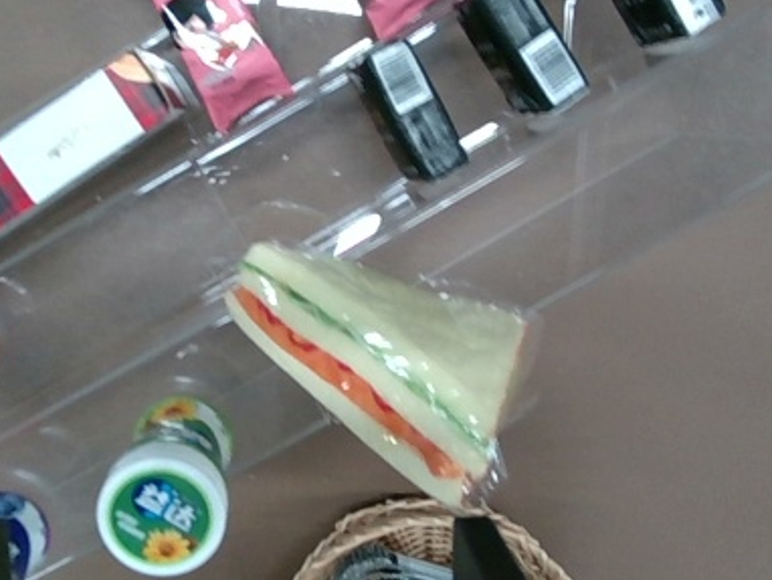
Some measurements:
Tell me the sideways distance I'd have to cover to line up with the sandwich.
Answer: Probably 6.1 centimeters to the right.
What is the depth gap between the gripper fingertips and the sandwich, along the approach direction only?
Answer: About 16.4 centimeters.
